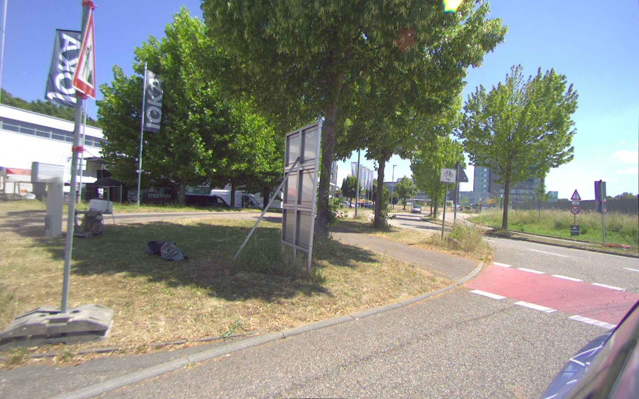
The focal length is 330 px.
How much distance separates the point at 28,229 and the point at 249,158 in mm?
12754

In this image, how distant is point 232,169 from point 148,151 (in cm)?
464

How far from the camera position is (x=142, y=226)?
30.6 feet

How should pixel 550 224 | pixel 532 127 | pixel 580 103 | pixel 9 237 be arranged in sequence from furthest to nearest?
1. pixel 550 224
2. pixel 532 127
3. pixel 580 103
4. pixel 9 237

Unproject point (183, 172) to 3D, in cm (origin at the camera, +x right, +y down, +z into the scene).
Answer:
(-660, -112, 1660)

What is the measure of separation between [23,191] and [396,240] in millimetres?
10389

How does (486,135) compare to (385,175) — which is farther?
(486,135)

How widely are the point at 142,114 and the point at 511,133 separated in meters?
20.0

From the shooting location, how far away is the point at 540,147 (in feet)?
59.8

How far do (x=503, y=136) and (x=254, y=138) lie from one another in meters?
13.9

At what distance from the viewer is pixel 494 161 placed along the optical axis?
21.7m

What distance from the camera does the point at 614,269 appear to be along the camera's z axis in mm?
7793

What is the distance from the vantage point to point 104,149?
17.9 metres

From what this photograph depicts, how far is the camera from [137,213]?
1270 centimetres

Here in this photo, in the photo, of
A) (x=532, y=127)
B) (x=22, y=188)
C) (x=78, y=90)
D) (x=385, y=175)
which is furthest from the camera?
(x=532, y=127)

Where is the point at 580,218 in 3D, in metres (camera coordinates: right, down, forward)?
(20.40, 1.73, 25.39)

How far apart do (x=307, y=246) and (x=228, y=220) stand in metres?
6.49

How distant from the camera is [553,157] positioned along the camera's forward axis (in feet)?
58.9

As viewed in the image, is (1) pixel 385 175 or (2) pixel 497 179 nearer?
(1) pixel 385 175

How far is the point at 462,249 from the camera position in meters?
9.40

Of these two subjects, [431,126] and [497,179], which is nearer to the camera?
[431,126]

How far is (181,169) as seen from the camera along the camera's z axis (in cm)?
1644

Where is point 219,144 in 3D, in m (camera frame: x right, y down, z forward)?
(-5.74, -2.97, 19.86)
